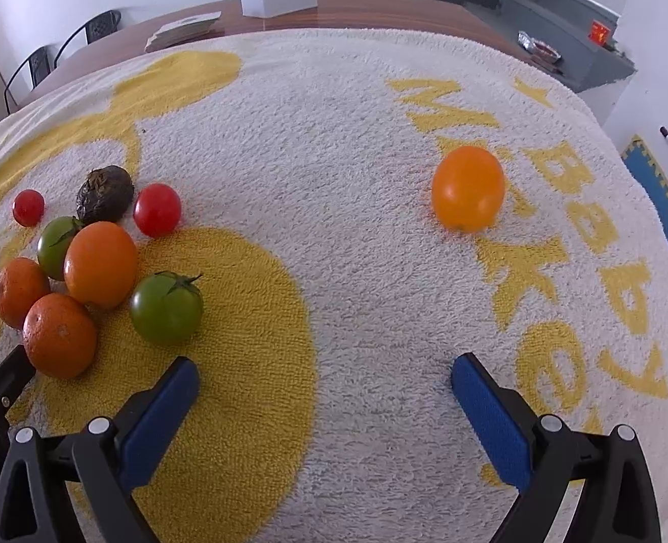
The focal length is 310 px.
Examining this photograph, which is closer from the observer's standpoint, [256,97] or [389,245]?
[389,245]

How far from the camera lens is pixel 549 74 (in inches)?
27.98

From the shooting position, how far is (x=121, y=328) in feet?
0.371

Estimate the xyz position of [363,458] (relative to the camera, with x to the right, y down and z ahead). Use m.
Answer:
(0.011, 0.065, 0.094)

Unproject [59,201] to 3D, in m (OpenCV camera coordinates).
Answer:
(-0.197, -0.050, 0.155)

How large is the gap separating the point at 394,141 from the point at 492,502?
0.190 m

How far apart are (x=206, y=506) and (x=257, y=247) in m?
0.111

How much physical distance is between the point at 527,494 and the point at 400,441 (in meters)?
0.058

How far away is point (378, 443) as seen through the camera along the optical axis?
97 millimetres

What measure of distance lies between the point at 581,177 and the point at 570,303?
0.386 feet

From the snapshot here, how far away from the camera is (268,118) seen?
0.185m

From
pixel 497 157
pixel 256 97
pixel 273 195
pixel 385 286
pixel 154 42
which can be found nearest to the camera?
pixel 385 286

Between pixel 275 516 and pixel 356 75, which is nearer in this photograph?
pixel 275 516

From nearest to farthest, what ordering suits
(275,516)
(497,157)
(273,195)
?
(275,516)
(273,195)
(497,157)

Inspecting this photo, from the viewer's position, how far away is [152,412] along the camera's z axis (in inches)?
2.78

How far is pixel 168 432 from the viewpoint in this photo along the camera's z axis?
0.255ft

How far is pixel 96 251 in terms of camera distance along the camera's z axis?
10.3cm

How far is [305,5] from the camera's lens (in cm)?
35.4

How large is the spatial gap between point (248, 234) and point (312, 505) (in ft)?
0.380

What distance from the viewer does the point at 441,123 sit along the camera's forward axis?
18.5 centimetres

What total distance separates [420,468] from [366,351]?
0.161 feet

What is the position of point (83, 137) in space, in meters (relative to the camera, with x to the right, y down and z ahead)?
(-0.226, -0.121, 0.194)
